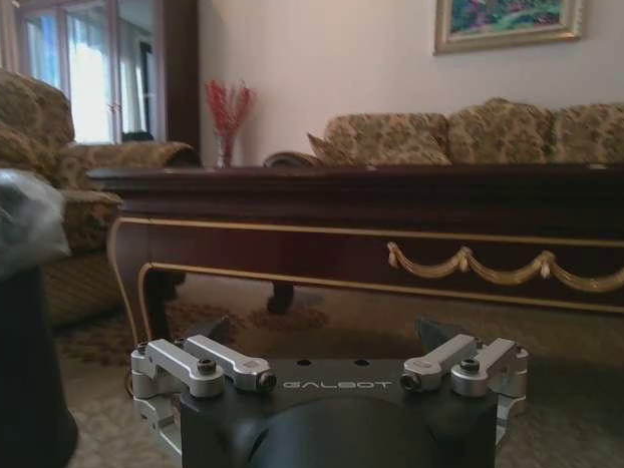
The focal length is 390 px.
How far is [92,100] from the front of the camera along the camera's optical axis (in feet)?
9.66

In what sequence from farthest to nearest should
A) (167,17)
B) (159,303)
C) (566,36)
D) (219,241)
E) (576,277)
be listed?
(167,17) → (566,36) → (159,303) → (219,241) → (576,277)

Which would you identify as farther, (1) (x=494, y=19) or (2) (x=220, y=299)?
(1) (x=494, y=19)

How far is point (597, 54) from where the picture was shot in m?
2.16

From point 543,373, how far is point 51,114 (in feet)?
6.77

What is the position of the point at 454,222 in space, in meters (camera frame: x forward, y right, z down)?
(0.585, 0.212, -0.016)

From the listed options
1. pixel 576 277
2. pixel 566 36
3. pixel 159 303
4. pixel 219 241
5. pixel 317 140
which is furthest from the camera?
pixel 566 36

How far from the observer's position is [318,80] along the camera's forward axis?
2.72 metres

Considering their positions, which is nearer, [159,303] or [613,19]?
[159,303]

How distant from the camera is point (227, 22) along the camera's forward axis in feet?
9.54

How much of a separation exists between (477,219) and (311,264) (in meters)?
0.27

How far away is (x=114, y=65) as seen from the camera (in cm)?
278.9

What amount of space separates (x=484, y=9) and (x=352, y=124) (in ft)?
3.37

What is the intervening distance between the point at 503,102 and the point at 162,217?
6.780ft

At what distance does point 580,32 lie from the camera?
2.17 metres

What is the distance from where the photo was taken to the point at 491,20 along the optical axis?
231.7 cm

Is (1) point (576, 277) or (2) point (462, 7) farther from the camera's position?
(2) point (462, 7)

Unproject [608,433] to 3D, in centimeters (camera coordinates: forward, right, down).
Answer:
(76.2, 57.4, 38.7)

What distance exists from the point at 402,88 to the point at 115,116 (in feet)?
6.74

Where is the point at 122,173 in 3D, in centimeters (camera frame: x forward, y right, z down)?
(74.6, -36.6, -11.7)

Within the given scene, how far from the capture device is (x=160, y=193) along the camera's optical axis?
2.495ft

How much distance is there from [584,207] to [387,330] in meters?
0.88

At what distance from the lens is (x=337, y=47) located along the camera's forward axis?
2.65 m
